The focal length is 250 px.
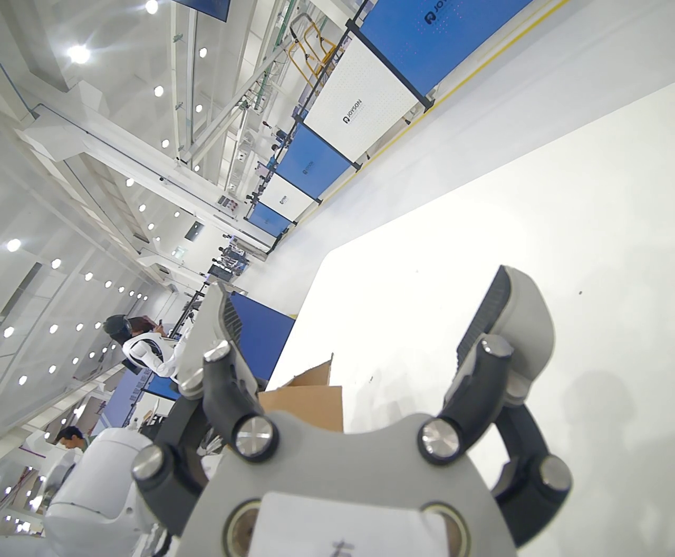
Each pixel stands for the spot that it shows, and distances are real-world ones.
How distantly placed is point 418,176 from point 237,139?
457.4cm

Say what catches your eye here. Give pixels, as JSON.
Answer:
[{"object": "carton", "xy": [312, 393]}]

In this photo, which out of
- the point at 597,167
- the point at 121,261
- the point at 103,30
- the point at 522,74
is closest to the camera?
the point at 597,167

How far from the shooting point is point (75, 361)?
492.9cm

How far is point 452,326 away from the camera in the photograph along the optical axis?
0.354m

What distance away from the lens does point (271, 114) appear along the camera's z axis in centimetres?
491.7

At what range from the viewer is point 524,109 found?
152.8cm

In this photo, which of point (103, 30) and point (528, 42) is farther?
point (103, 30)

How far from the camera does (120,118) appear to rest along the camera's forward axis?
355.6 centimetres

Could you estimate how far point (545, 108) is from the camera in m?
1.392

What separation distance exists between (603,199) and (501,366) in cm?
34.6

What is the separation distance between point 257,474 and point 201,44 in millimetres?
5790

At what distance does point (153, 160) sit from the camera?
3.656 meters

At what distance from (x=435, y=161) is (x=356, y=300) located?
1972mm

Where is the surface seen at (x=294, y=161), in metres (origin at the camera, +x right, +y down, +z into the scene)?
(-0.858, -1.882, 4.481)

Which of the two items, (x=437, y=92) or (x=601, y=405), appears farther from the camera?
(x=437, y=92)

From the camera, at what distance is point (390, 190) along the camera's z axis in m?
2.589

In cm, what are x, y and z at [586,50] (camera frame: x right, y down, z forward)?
(138.7, -124.3, 132.0)
